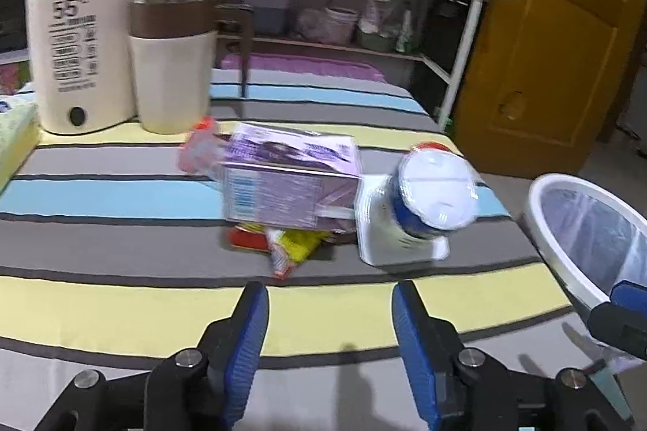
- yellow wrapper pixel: 294,247
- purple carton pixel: 288,186
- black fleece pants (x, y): No black fleece pants in view.
